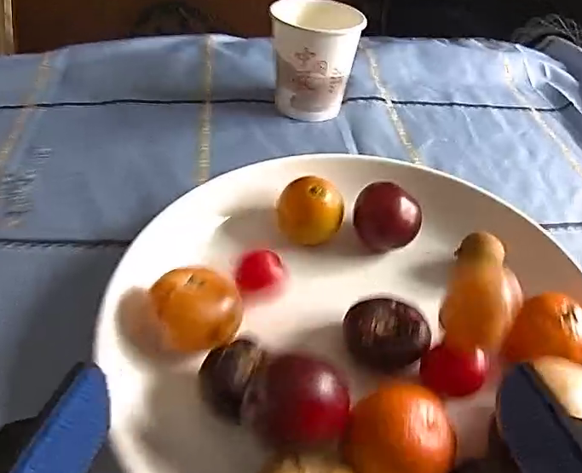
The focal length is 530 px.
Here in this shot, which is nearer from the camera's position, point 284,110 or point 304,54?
point 304,54

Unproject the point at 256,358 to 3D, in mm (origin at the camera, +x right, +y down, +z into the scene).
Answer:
(-15, 52, 219)

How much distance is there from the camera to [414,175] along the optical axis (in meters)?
0.320

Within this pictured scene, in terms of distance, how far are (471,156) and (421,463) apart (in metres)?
0.286

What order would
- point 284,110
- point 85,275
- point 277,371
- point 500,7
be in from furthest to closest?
point 500,7
point 284,110
point 85,275
point 277,371

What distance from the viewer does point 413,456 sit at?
177mm

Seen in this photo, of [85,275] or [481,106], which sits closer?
[85,275]

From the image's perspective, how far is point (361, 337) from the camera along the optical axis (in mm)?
239

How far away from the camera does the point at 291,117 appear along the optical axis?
0.418 m

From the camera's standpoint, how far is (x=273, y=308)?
271 mm

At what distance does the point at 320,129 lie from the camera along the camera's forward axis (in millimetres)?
408

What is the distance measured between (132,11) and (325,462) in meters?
1.138

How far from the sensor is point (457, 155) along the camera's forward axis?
40.0 cm

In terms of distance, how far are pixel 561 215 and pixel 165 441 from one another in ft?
1.035

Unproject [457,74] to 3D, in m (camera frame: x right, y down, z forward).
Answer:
(0.168, -0.164, 0.495)

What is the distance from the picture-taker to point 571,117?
46.5 centimetres

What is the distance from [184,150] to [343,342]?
194mm

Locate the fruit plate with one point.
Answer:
(171, 256)
